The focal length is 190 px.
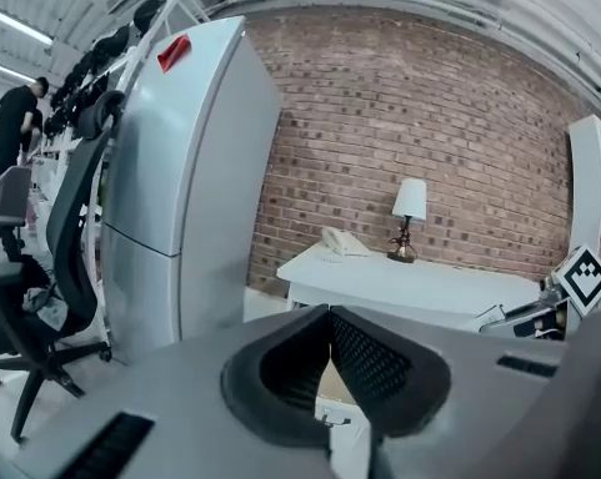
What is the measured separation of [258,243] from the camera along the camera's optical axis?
3.627ft

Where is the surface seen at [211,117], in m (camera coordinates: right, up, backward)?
(-0.296, 0.379, -0.511)

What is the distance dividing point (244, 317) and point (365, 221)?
3.066 ft

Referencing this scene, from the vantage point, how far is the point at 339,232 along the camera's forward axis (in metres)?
0.802

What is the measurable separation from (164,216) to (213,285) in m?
0.370

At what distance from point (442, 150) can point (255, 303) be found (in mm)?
1409

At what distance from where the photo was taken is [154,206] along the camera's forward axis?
1.686 feet

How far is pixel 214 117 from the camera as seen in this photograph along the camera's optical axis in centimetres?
52.0

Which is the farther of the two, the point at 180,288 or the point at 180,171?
the point at 180,288

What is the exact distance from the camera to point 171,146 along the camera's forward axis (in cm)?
47.8

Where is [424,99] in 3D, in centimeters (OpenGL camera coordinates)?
(69.4, 80.0, -75.7)

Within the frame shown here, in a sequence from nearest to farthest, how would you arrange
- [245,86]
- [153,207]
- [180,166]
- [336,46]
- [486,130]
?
[180,166], [153,207], [245,86], [486,130], [336,46]

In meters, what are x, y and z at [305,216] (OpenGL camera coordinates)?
(0.026, 0.125, -1.016)

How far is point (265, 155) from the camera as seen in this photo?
3.028 feet

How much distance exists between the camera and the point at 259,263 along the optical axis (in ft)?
3.668

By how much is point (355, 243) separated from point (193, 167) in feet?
2.227

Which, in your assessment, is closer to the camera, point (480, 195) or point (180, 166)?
point (180, 166)

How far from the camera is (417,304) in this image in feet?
1.192

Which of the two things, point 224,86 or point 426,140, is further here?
point 426,140

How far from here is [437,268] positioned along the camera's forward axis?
73.9cm

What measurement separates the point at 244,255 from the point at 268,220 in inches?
9.32

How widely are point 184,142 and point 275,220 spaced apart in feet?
2.128

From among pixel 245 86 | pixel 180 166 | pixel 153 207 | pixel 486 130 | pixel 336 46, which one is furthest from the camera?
pixel 336 46
